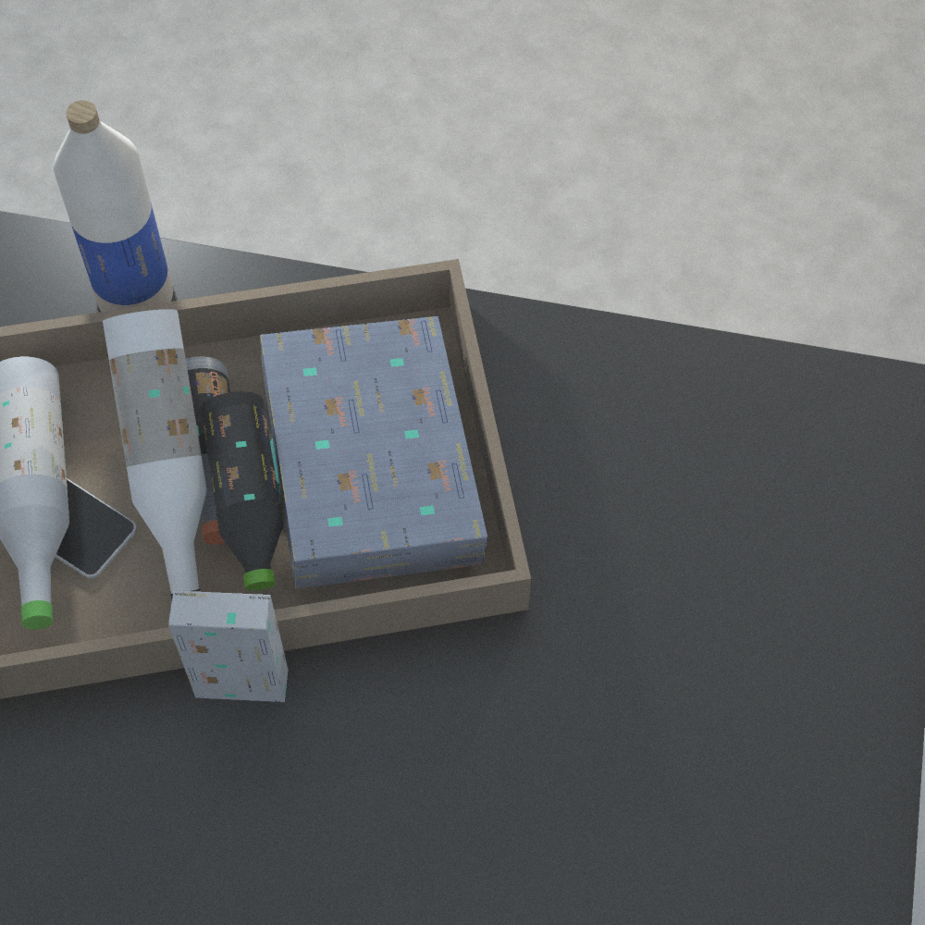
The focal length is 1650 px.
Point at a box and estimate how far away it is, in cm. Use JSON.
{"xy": [229, 645], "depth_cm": 153.8}
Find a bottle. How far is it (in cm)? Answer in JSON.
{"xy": [243, 482], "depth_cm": 165.3}
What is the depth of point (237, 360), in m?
1.858
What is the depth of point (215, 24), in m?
3.272
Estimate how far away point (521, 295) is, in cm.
295.3
